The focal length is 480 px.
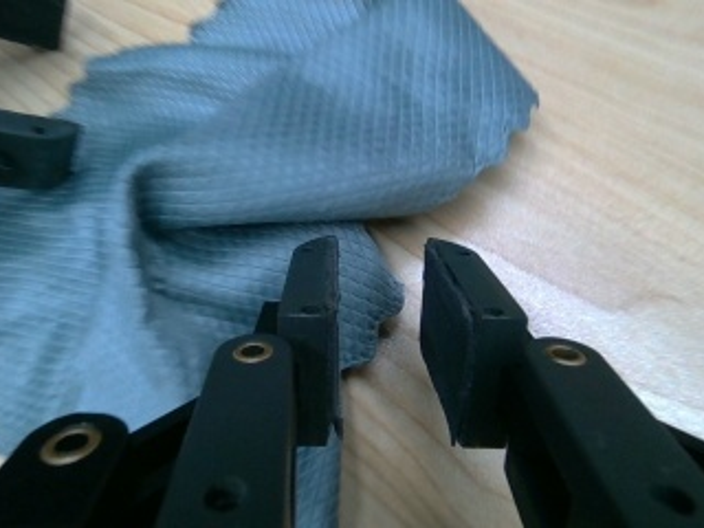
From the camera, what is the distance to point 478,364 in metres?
0.075

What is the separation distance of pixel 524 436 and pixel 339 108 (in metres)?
0.099

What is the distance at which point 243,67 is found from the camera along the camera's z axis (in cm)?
15.6

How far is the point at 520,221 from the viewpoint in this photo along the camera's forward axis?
13.3 centimetres

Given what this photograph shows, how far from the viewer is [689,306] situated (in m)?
0.120

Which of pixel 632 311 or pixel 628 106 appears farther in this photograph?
pixel 628 106

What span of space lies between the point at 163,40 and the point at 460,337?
15.9cm

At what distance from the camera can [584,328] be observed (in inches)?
4.70

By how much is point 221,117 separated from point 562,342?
0.334ft

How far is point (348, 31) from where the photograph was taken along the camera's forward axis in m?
0.141

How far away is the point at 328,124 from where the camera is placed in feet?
0.432

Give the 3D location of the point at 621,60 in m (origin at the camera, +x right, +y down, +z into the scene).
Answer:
(0.086, -0.065, 0.153)

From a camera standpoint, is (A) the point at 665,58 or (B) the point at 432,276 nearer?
(B) the point at 432,276

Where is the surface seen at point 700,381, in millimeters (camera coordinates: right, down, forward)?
(81, 28, 113)

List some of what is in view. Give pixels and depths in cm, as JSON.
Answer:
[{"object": "cloth", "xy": [238, 188], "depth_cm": 12.6}]

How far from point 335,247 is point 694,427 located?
3.58 inches

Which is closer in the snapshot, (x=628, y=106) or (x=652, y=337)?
(x=652, y=337)

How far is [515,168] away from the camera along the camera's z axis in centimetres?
14.0
